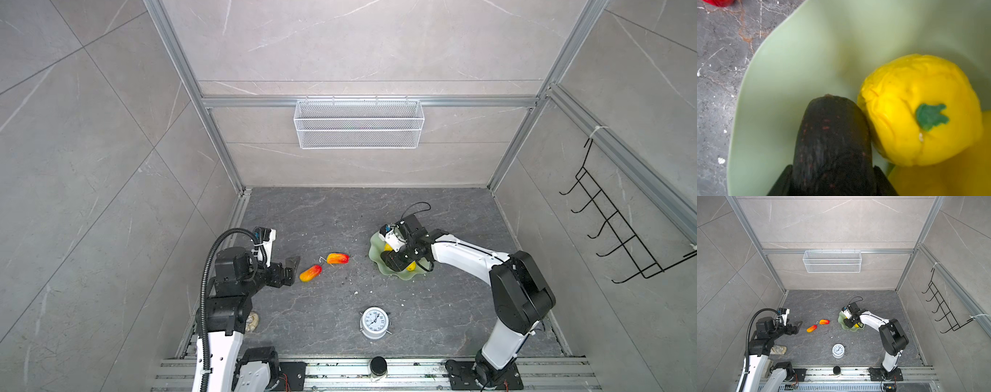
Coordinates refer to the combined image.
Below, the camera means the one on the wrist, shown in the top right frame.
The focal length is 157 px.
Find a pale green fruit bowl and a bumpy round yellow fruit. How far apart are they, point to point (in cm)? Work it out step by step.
Pale green fruit bowl: at (860, 15), depth ≈ 9.0 cm
Bumpy round yellow fruit: at (921, 110), depth ≈ 7.8 cm
Gap across the image ≈ 5.6 cm
Depth gap = 9.0 − 7.8 = 1.2 cm
Straight-line distance = √(gap across the image² + depth gap²) = √(5.6² + 1.2²) = 5.7 cm
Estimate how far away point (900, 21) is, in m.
0.093
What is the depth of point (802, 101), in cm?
10.7
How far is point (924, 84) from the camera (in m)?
0.079
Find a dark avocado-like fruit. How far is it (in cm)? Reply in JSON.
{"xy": [831, 137], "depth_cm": 7.2}
